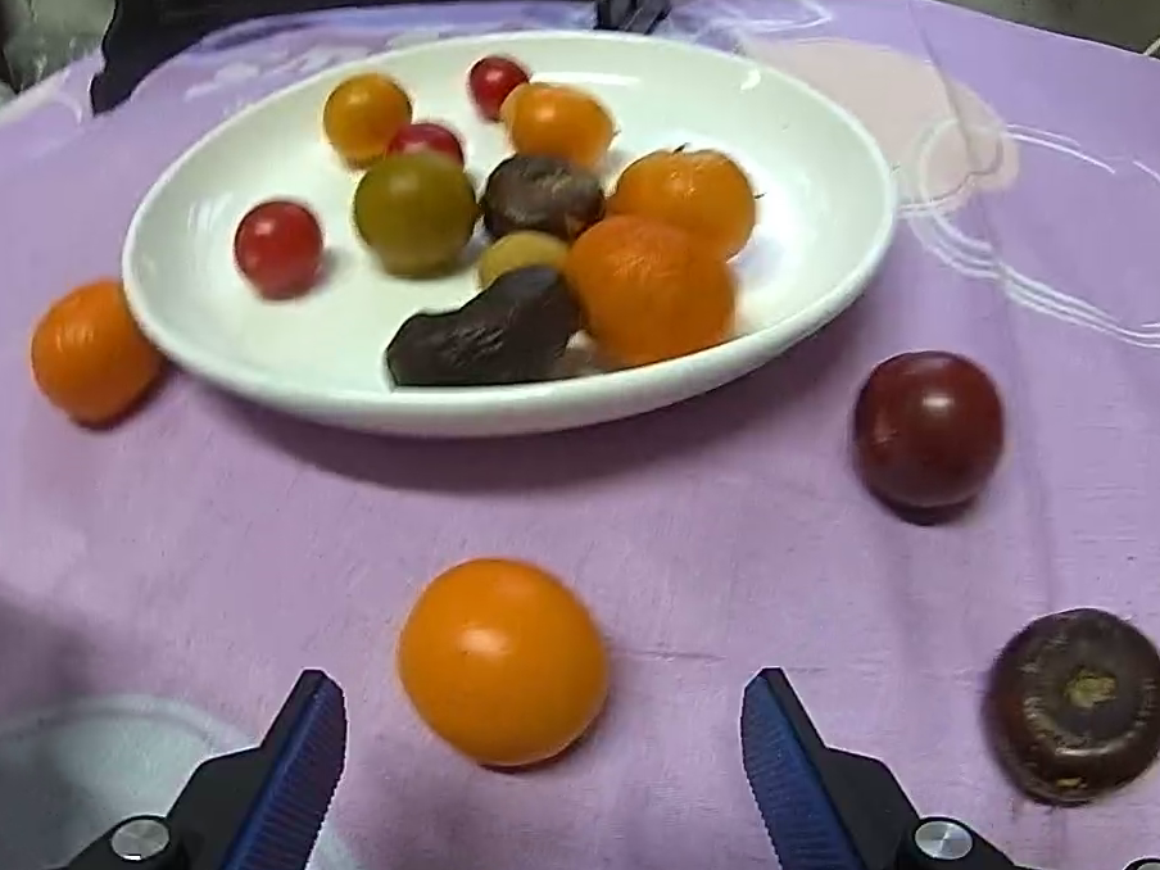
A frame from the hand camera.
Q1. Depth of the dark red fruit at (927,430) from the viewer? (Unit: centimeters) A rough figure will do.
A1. about 16 cm

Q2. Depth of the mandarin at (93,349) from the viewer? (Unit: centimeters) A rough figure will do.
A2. about 20 cm

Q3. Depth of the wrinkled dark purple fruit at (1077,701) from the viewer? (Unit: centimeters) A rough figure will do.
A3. about 13 cm

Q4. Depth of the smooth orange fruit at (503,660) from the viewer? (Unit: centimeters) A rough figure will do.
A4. about 13 cm

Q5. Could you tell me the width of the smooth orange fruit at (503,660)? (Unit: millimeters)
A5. about 39 mm

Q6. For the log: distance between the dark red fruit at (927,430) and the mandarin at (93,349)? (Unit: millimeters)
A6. about 225 mm

